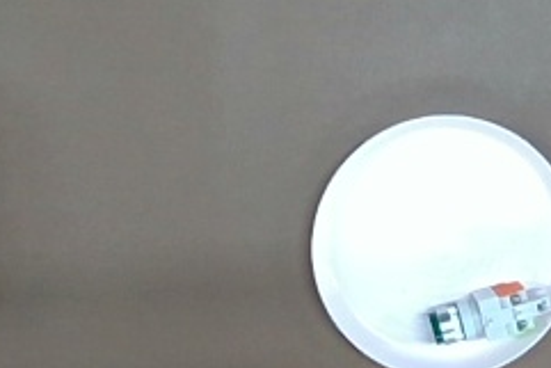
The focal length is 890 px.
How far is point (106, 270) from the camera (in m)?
0.636
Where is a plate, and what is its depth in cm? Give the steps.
Pixel: (444, 206)
Edge pixels: (386, 130), (503, 363)
Span in the image = √((503 − 386)² + (363 − 130)²) = 261 px
Physical span ≈ 18.3 cm
Depth = focal length × physical span / span in the image = 890 × 18.3 / 261 = 62.4 cm
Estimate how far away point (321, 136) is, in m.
0.624
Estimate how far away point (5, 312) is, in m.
0.640
